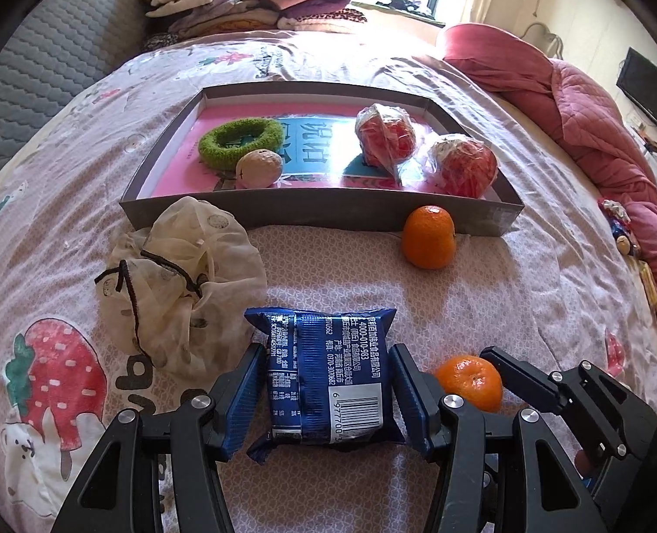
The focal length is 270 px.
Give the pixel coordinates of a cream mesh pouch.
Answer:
(182, 277)

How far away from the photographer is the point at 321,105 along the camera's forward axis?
290mm

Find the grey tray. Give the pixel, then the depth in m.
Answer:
[317,208], 0.158 m

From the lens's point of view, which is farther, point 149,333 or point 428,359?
point 428,359

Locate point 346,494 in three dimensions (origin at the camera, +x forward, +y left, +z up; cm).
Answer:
(8.7, -0.8, -10.1)

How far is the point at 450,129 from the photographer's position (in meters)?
0.268

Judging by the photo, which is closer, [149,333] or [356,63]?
[149,333]

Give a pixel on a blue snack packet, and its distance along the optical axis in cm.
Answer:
(330,377), 9.5 cm

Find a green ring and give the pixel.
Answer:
(241, 140)

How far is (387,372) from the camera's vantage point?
10.0 centimetres

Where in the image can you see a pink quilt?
[596,121]

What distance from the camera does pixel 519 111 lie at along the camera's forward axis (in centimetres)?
54.1

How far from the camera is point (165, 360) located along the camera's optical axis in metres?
0.087

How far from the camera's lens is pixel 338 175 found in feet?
0.669

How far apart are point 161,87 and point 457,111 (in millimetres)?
498

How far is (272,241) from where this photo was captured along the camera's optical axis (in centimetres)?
15.7

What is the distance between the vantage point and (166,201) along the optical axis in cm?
13.6

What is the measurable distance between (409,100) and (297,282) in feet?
1.008

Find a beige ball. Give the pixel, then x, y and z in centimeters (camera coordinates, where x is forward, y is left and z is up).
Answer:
[259,168], at (16.7, 4.6, 6.6)

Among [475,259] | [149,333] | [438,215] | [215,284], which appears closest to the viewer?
[149,333]

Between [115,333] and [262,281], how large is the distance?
0.082m

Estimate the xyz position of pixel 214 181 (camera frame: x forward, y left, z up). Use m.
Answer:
(0.189, 0.089, 0.068)
